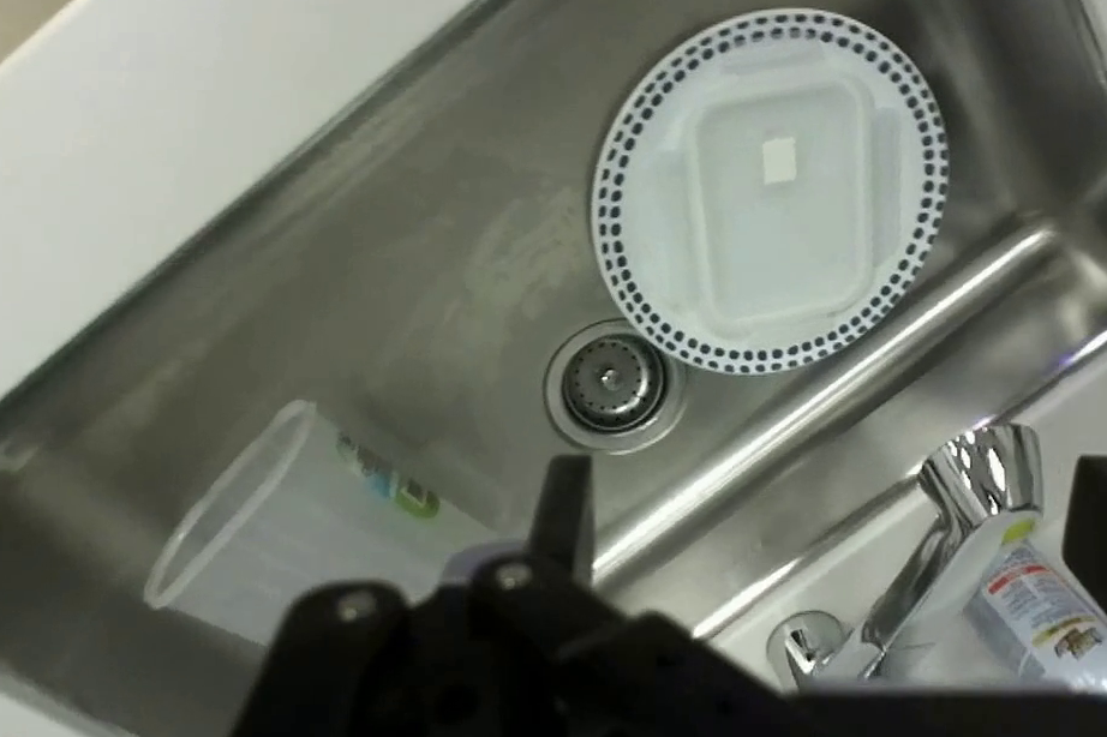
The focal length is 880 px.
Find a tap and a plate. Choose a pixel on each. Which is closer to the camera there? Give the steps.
Tap: pixel (977, 475), depth ≈ 40.8 cm
Plate: pixel (770, 175), depth ≈ 63.4 cm
Depths: 40.8 < 63.4
Closer to the camera: tap
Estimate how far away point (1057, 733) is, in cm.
8.9
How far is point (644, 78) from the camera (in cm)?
58.6
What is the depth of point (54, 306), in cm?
41.2
